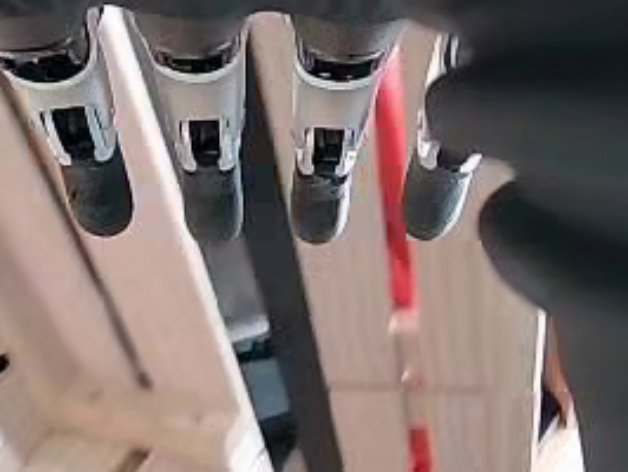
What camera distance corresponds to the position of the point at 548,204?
2.75 inches

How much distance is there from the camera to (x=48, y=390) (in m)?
0.44

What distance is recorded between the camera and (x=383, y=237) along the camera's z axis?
15.82 inches

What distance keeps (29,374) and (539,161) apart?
42.8 centimetres

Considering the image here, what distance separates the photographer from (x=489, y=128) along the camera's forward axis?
0.07m

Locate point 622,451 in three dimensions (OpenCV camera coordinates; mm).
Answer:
(33, 23, 79)

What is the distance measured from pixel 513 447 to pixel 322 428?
0.422 feet

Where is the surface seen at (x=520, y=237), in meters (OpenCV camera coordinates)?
(0.020, 0.000, 0.074)

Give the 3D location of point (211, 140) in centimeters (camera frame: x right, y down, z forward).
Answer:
(-2.1, -1.9, 15.7)

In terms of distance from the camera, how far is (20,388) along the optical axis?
0.43m

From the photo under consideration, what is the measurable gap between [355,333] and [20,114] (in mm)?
218

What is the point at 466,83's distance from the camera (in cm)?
7.0

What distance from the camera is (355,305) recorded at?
0.43 metres

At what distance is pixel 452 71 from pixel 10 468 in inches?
16.96

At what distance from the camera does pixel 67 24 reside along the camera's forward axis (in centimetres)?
9.9

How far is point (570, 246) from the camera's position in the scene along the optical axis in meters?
0.07

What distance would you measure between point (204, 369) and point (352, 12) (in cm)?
34.7

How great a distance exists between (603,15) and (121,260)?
0.35 metres
